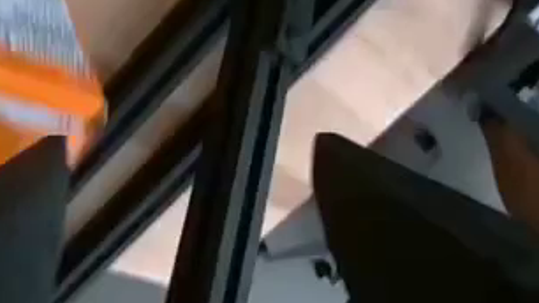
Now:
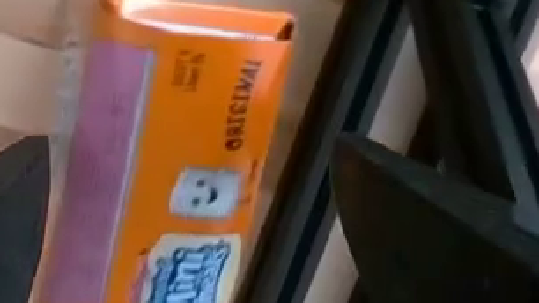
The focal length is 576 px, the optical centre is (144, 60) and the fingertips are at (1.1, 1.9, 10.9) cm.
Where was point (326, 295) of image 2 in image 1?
[101, 187]
